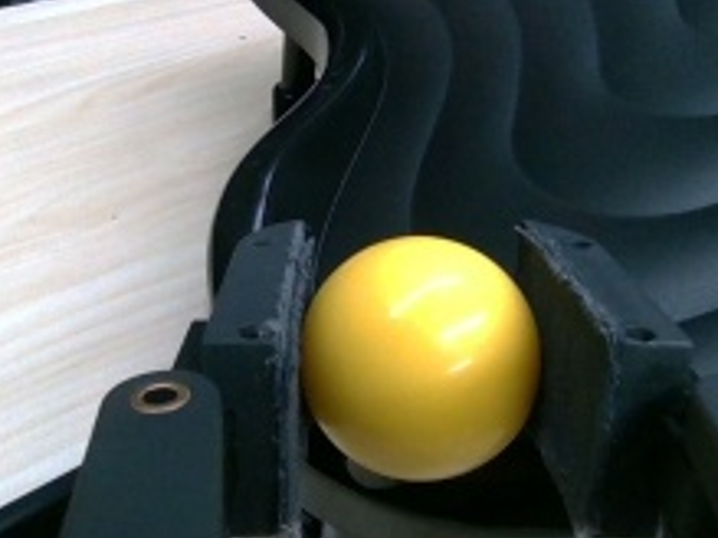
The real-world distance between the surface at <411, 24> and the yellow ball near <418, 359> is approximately 137mm.
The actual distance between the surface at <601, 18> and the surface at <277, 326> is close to 147mm.
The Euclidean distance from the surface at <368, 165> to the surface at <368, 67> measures 33mm.
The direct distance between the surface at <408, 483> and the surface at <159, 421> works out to 44mm.
